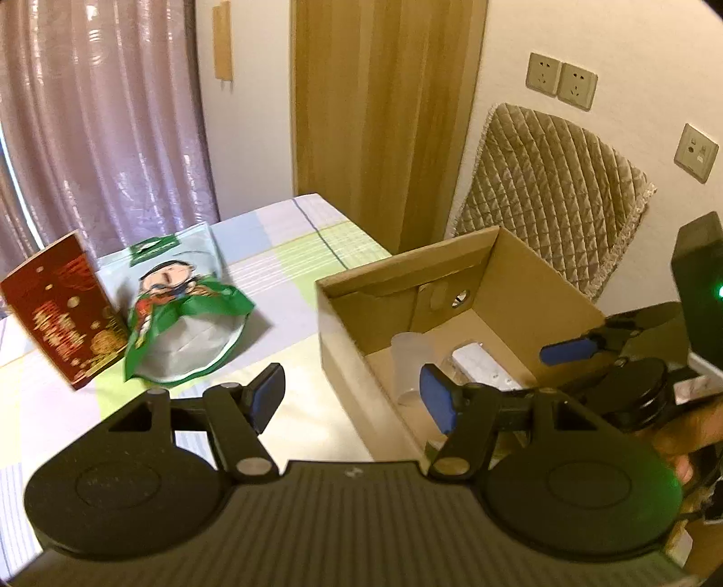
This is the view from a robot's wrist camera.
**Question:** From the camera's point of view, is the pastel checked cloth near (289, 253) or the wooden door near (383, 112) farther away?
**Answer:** wooden door

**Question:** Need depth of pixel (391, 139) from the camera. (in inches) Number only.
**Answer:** 25.4

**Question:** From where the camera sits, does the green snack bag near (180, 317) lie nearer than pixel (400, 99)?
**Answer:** Yes.

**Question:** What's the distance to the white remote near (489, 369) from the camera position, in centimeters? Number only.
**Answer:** 31.0

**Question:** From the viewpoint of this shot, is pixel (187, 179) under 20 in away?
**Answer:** No.

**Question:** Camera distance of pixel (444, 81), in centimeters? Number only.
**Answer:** 61.9

